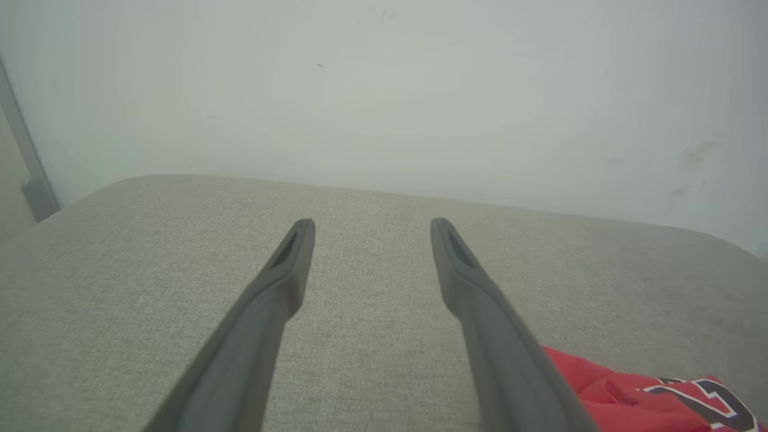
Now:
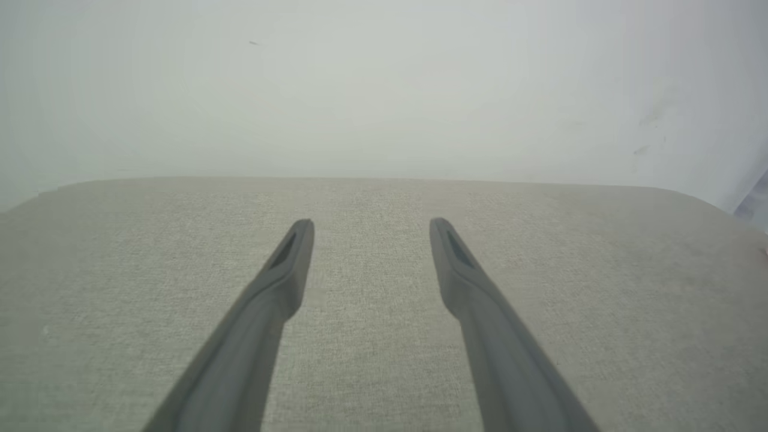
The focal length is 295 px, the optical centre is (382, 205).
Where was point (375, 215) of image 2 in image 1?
[418, 230]
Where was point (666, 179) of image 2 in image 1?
[704, 223]
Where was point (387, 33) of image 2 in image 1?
[439, 64]
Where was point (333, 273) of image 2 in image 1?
[383, 278]
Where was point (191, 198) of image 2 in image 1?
[254, 198]
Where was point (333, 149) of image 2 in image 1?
[376, 164]
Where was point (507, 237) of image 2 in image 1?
[543, 263]
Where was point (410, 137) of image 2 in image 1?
[449, 159]
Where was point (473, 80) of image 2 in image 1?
[515, 111]
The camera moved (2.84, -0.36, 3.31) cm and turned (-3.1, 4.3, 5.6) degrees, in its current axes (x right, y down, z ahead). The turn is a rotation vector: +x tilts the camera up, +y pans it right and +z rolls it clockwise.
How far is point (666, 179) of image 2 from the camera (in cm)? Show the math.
Same point in image 1: (704, 223)
Lens distortion: too large to triangulate
Estimated depth ≈ 72.7 cm
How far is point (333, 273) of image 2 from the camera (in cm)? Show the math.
Same point in image 1: (383, 278)
Lens distortion: small
With the camera's turn undone = (383, 278) rotated by (3.1, -4.3, -5.6) degrees = (367, 262)
Disparity in x = 367 - 333 = 34 px
Pixels from centre = 367 - 382 = -15 px
Depth = (focal length * move right - pixels from centre * move ahead) / disparity = (295 * 2.84 - (-15) * 3.31) / 34 = (837.8 - (-49.65)) / 34 = 887.45 / 34 = 26.1 cm
